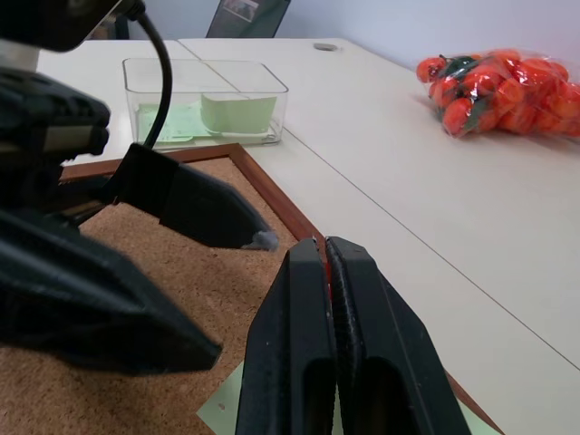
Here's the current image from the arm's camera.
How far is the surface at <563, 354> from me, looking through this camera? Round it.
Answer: About 21 cm
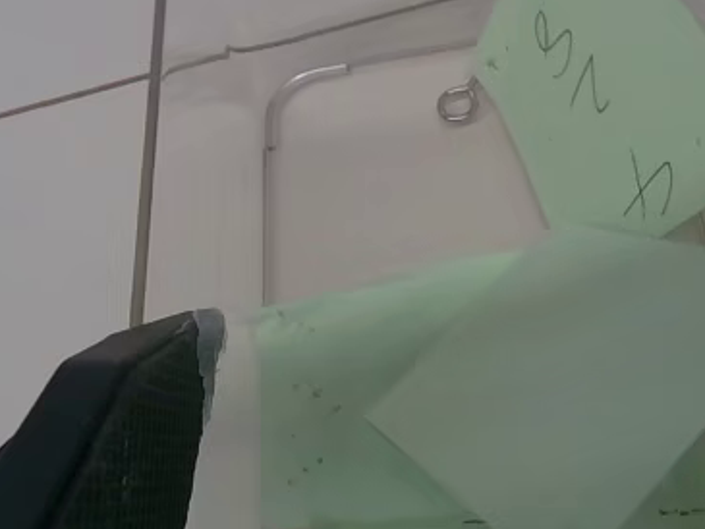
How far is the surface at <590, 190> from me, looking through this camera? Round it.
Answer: About 14 cm
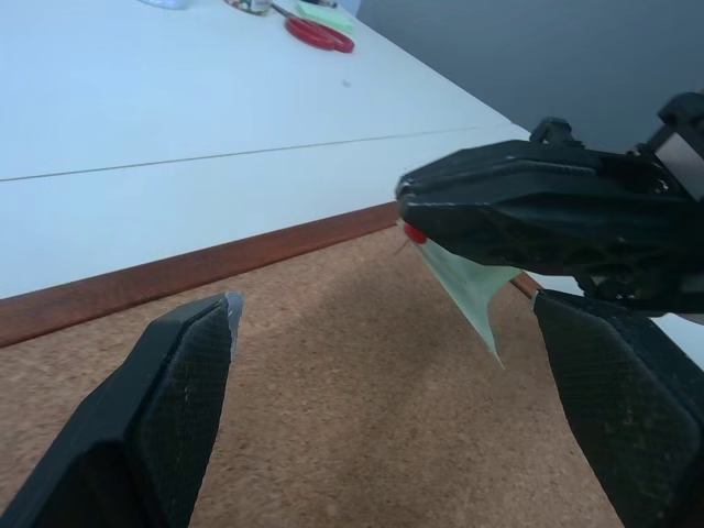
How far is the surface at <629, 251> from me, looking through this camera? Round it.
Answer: About 11 cm
